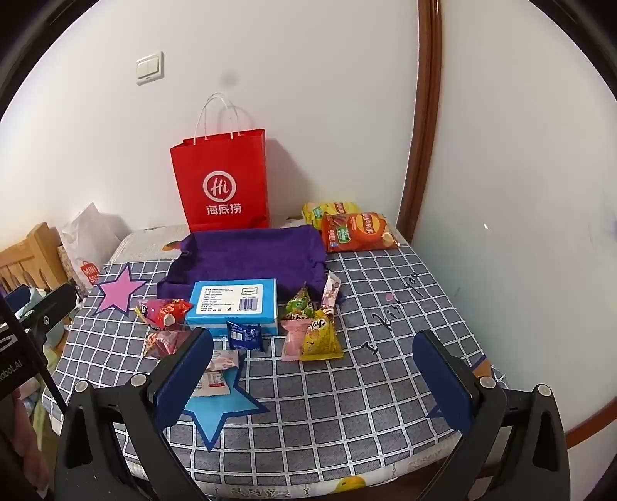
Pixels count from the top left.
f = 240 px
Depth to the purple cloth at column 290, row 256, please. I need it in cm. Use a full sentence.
The purple cloth at column 290, row 256 is at a depth of 55.6 centimeters.
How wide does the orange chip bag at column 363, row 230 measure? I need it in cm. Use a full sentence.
The physical width of the orange chip bag at column 363, row 230 comes out to 9.6 centimeters.
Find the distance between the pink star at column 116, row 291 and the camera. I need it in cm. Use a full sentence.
The pink star at column 116, row 291 has a depth from the camera of 42.9 centimeters.
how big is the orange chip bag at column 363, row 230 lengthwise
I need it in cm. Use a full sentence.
The longest visible dimension of the orange chip bag at column 363, row 230 is 17.8 centimeters.
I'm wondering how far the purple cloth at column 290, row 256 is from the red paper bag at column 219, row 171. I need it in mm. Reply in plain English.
Straight-line distance, the red paper bag at column 219, row 171 to the purple cloth at column 290, row 256: 265 millimeters.
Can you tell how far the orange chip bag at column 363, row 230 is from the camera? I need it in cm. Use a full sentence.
The orange chip bag at column 363, row 230 lies at roughly 57.7 centimeters from the camera.
